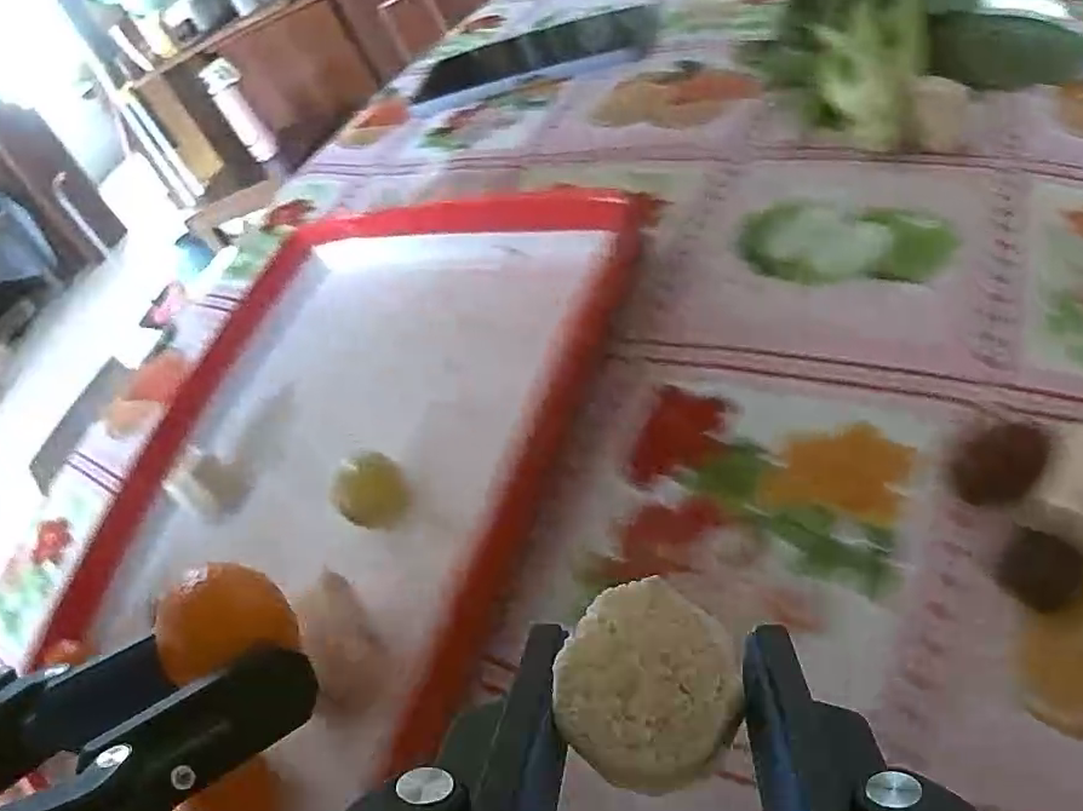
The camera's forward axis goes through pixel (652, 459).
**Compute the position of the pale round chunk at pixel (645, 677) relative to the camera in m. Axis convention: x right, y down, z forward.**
-0.001, 0.031, 0.100

